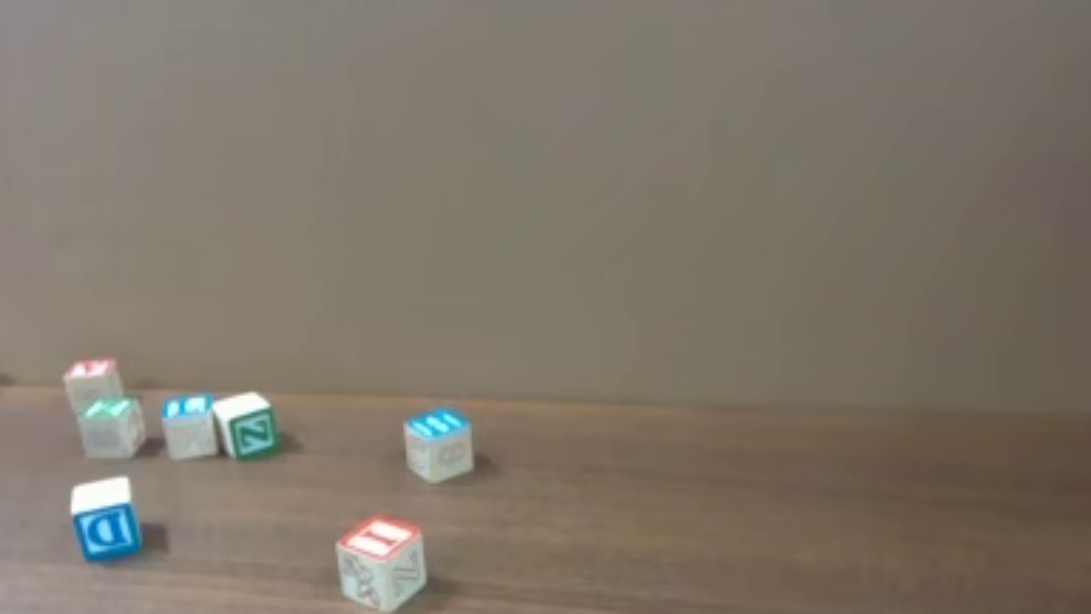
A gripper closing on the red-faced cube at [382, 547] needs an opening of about 40 mm.
